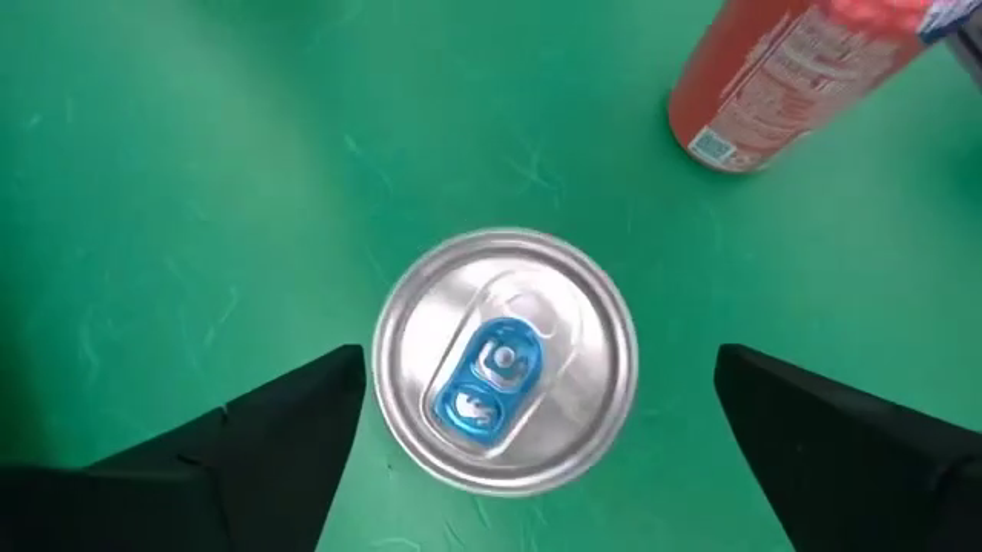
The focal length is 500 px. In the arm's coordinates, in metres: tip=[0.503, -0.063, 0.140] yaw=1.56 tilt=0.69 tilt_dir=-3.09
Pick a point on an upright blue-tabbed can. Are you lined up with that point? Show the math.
Upright blue-tabbed can: pixel (507, 364)
Where the gripper would land if lowered straight down: (541, 366)
Gap right in the image: about -0.007 m
Gap up in the image: about -0.001 m
Image right, in the arm's axes = (cos(yaw), sin(yaw)) = (cos(1.56), sin(1.56)) = (0.011, 1.000)
Image up, in the arm's axes = (-sin(yaw), cos(yaw)) = (-1.000, 0.011)
Move = gap right * image right + gap up * image up = -0.007 * (0.011, 1.000) + (-0.001) * (-1.000, 0.011) = (0.001, -0.007) m
New position = tip + move = (0.503, -0.063) + (0.001, -0.007) = (0.504, -0.070) m
Distance to move = sqrt(0.001^2 + (-0.007)^2) = 0.007 m
Lined up (within 0.02 m)? 0.007 < 0.02, so yes
